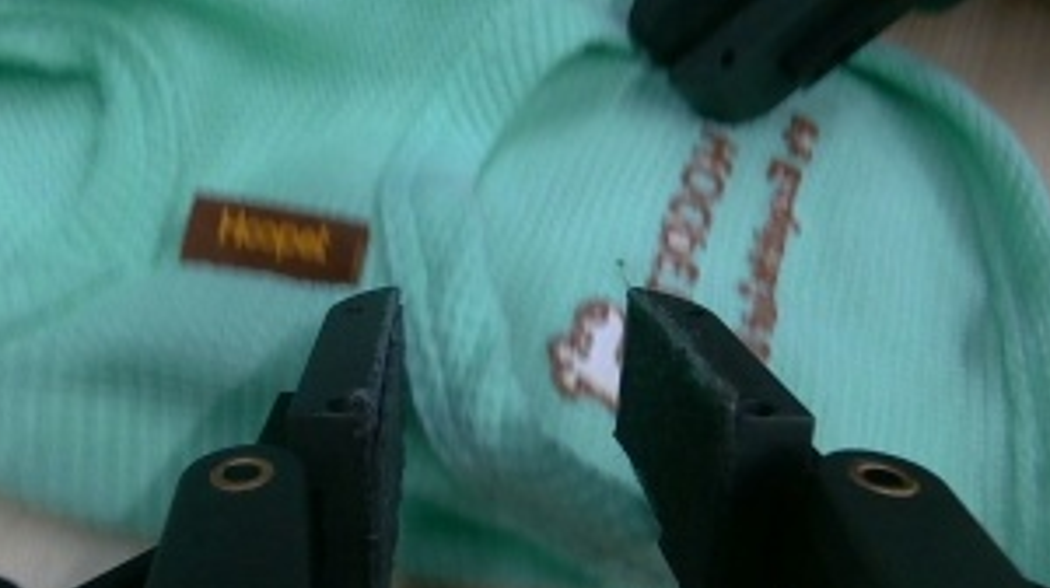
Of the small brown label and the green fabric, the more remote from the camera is the green fabric.
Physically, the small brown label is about 27 mm in length.
